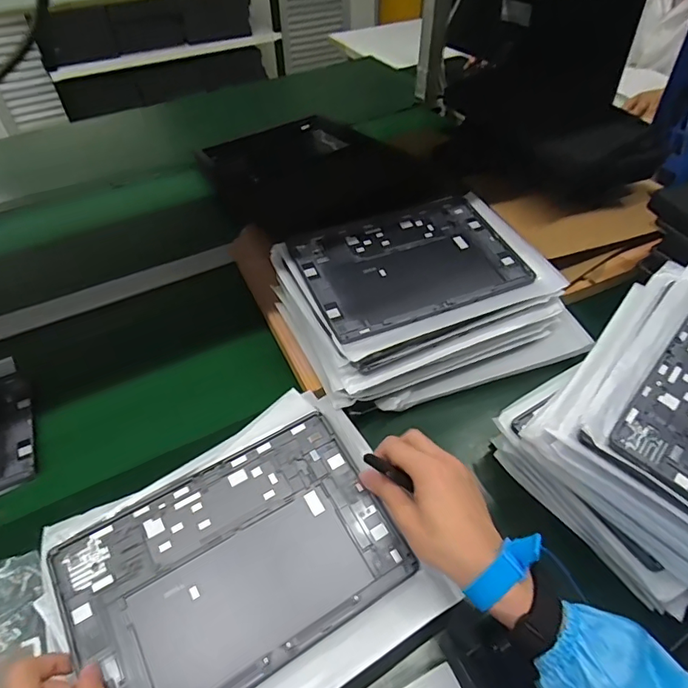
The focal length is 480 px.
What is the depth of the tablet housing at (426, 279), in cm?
58.1
